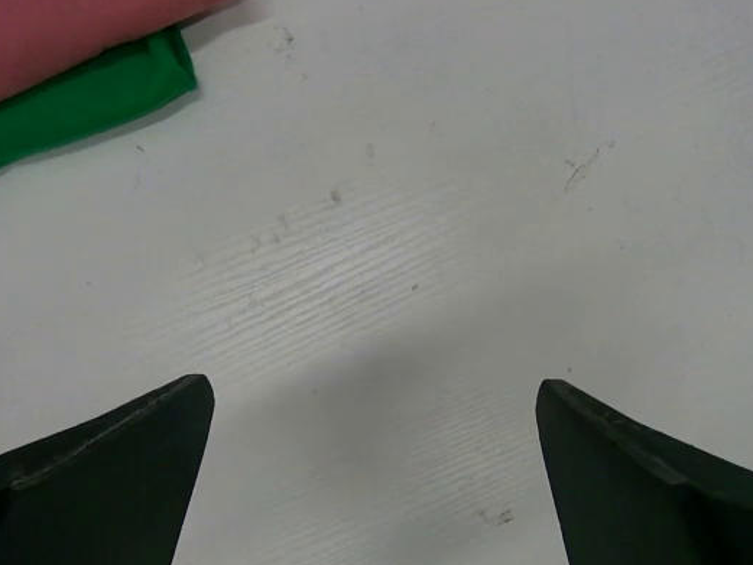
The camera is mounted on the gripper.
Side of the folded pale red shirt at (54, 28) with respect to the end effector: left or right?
Left.
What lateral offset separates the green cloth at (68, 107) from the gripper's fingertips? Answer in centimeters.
Left 15.0 cm.
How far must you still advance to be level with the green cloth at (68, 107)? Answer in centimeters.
Around 16.5 cm.
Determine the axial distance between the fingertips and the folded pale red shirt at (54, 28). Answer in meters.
Around 0.169 m.
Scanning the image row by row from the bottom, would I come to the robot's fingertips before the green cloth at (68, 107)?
Yes.
